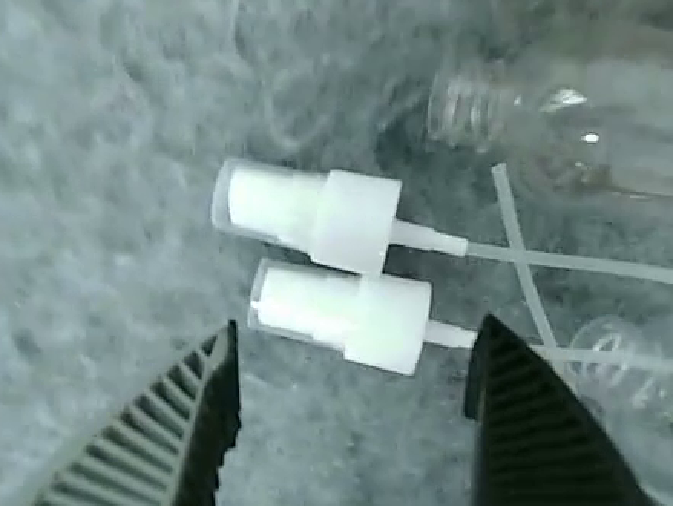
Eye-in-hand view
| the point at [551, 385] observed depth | 114 mm |
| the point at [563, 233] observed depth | 171 mm |
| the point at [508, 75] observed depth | 169 mm |
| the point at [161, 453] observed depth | 97 mm |
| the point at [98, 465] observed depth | 94 mm |
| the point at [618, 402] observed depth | 175 mm |
